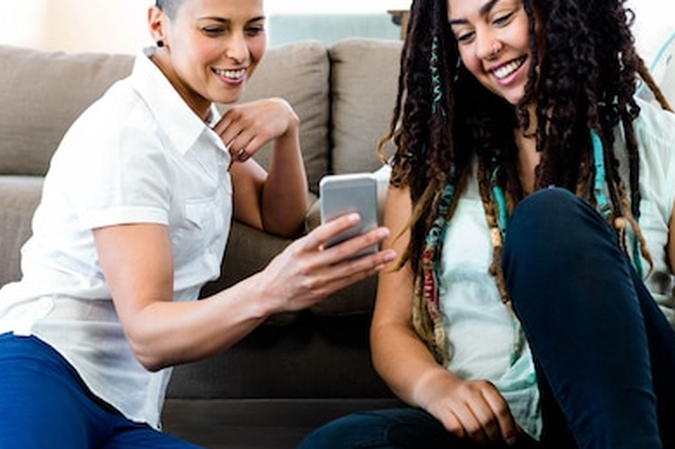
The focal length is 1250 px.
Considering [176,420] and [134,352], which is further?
[176,420]

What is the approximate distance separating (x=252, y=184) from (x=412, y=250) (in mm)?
448

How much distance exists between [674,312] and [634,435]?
16.8 inches

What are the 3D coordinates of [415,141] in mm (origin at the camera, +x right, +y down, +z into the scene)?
(103, -110, 1655)

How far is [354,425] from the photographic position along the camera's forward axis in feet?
4.71

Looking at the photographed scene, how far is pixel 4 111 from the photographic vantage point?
2709mm

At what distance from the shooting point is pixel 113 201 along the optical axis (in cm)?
148

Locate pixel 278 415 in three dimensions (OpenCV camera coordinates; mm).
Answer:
(-118, 380, 2493)

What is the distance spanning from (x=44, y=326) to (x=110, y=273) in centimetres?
14

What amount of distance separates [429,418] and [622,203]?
1.15ft

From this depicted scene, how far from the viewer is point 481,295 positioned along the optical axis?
1.61 m

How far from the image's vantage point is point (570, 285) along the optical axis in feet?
4.03

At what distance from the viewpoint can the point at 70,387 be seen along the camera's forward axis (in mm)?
1493

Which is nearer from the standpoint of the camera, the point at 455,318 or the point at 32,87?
the point at 455,318

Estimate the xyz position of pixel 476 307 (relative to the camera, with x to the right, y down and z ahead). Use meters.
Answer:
(0.18, 0.11, 1.60)

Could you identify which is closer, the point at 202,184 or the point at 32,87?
the point at 202,184

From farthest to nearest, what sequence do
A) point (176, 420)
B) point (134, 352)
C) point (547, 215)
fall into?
point (176, 420) → point (134, 352) → point (547, 215)

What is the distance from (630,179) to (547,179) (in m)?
0.10

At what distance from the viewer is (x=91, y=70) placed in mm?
2724

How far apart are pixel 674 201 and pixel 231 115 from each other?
622mm

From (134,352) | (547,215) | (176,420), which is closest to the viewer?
(547,215)

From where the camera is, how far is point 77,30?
6.01 meters

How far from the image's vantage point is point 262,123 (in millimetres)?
1795
